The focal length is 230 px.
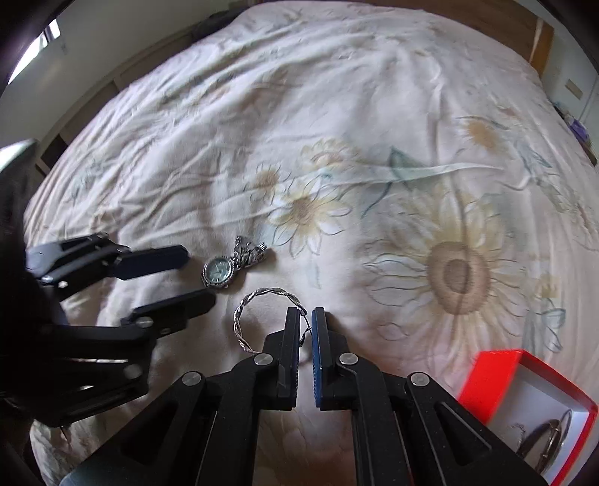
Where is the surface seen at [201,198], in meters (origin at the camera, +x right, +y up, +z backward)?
(-0.084, 0.046, -0.170)

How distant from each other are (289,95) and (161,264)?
0.227m

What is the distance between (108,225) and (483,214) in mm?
326

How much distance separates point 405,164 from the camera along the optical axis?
17.0 centimetres

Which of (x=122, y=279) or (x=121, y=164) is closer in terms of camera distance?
(x=122, y=279)

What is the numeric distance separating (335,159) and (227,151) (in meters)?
0.098

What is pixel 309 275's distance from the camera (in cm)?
13.4

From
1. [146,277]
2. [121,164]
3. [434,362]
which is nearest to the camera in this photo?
[434,362]

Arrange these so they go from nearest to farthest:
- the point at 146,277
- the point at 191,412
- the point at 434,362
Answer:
1. the point at 191,412
2. the point at 434,362
3. the point at 146,277

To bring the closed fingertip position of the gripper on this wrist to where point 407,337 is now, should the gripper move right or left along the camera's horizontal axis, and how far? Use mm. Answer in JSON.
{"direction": "right", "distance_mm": 56}

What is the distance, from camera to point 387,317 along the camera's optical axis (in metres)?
0.119

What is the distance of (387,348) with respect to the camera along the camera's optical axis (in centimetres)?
11.2

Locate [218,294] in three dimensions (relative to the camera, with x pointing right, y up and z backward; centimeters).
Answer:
(-5.9, -2.7, -14.6)

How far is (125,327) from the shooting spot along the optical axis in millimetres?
82

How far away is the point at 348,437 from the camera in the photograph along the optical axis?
9.5cm

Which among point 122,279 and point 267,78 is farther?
point 267,78

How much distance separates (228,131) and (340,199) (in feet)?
0.445

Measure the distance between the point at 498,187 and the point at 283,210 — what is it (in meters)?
0.197

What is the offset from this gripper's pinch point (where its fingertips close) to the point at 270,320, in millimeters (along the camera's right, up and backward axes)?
(-22, -2, -3)

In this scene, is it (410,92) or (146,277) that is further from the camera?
(410,92)

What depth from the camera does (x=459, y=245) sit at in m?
0.134

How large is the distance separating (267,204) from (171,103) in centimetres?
29.7

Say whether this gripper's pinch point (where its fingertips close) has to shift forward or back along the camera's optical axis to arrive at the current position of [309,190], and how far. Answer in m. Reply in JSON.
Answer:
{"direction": "forward", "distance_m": 0.029}

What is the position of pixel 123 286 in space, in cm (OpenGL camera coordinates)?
(-15.5, -2.7, -15.0)

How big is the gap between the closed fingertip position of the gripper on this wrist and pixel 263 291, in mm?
33

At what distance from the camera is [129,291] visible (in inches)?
5.85

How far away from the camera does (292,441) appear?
0.316ft
